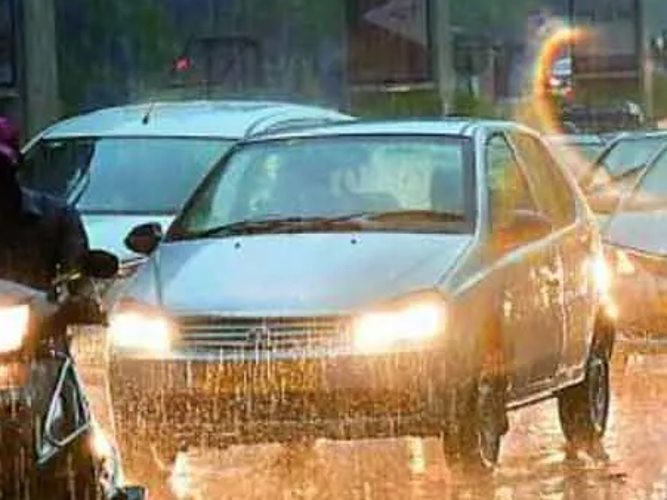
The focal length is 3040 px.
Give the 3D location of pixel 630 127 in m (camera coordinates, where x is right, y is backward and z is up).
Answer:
(5.11, -52.13, 2.10)

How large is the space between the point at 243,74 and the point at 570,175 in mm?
47774

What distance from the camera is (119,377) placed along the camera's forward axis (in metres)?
12.9

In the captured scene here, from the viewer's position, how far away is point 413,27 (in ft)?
158

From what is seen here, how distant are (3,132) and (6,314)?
0.90 m

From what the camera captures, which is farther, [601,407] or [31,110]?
[31,110]

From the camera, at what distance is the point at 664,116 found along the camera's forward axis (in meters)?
71.5

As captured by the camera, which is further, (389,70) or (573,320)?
(389,70)

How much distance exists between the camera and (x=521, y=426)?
15633mm

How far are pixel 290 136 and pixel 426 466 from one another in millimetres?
1745

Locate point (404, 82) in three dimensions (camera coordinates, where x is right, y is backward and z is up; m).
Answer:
(1.13, -48.20, 2.66)

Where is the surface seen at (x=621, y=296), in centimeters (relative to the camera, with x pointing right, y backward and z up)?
(169, -1782, -27)

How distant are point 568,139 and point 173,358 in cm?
2190

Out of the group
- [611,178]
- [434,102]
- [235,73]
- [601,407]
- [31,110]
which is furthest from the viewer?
[235,73]

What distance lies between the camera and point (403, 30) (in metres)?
48.3

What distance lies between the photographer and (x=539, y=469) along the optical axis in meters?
13.6

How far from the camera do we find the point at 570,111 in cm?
5349

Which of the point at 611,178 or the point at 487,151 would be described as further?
the point at 611,178

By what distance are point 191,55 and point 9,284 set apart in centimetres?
6791

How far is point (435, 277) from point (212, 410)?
3.66ft

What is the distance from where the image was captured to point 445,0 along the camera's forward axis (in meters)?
50.4

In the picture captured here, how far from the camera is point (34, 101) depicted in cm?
3468

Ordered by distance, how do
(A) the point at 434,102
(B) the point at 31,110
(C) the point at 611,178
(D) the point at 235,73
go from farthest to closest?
1. (D) the point at 235,73
2. (A) the point at 434,102
3. (B) the point at 31,110
4. (C) the point at 611,178
